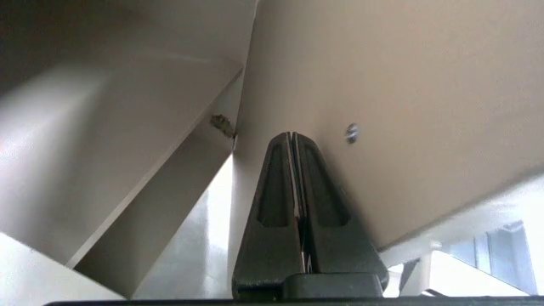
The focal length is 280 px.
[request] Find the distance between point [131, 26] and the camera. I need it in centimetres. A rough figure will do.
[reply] 42 cm
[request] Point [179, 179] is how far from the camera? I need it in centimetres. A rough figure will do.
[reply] 58 cm
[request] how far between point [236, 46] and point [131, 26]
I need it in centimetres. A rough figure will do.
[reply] 16 cm
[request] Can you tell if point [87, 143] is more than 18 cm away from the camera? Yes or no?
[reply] yes
